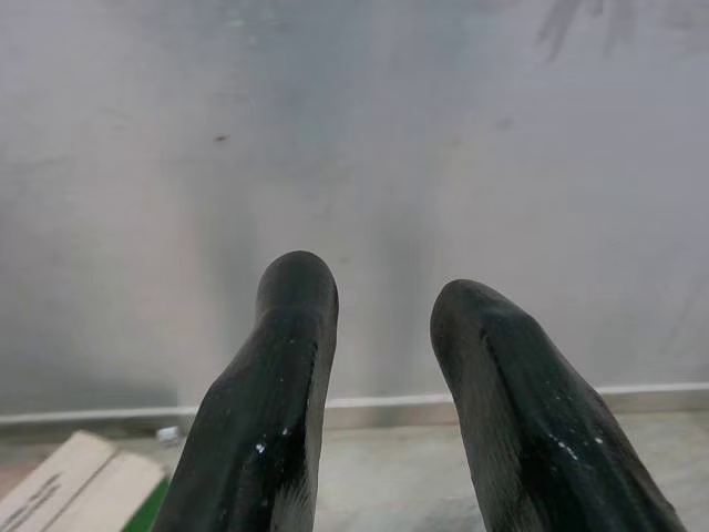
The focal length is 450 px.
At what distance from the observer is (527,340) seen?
6.9 cm

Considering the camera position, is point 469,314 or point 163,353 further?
point 163,353

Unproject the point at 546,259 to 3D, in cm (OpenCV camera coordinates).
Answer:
(34.3, -1.1, 80.5)

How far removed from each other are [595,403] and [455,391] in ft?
0.091

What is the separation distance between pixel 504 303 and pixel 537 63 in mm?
636

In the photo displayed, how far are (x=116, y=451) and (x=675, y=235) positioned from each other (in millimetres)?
1060

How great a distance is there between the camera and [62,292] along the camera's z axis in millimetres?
784

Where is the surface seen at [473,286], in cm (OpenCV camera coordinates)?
(2.4, 0.4, 9.0)

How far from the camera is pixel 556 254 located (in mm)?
802

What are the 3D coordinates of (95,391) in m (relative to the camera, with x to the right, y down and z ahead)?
(-0.504, 0.244, 0.862)

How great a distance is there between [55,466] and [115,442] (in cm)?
17.4

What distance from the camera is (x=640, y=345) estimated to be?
0.958 m

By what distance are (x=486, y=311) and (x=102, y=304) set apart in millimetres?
859

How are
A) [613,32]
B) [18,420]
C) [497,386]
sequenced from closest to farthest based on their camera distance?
[497,386]
[613,32]
[18,420]

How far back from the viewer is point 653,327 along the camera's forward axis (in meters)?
0.931

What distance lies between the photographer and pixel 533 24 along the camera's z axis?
57.6cm

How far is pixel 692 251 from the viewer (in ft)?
2.731

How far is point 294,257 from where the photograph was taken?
100 millimetres

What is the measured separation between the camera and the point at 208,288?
78.6 centimetres

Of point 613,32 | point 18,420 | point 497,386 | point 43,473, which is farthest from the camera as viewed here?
point 18,420

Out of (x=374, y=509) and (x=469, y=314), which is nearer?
(x=469, y=314)

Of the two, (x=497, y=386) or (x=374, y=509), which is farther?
(x=374, y=509)

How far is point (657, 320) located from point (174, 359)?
97.3 centimetres
